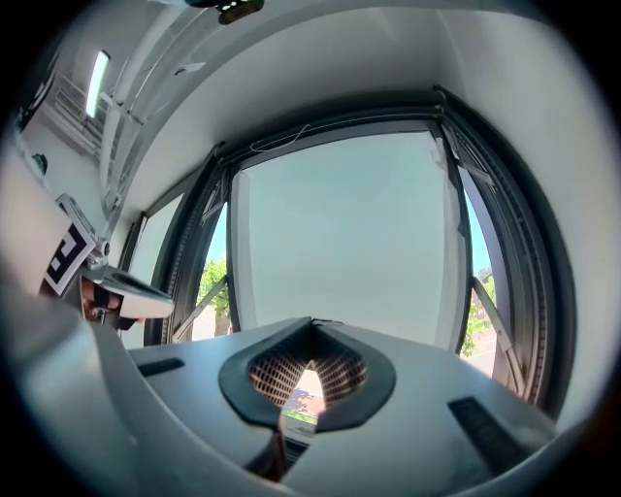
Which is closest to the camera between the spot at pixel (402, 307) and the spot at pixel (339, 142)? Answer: the spot at pixel (402, 307)
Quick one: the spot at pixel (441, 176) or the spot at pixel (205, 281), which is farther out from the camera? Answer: the spot at pixel (205, 281)
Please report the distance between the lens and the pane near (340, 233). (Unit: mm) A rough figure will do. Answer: about 422 millimetres
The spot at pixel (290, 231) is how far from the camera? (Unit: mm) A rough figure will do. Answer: about 478 millimetres
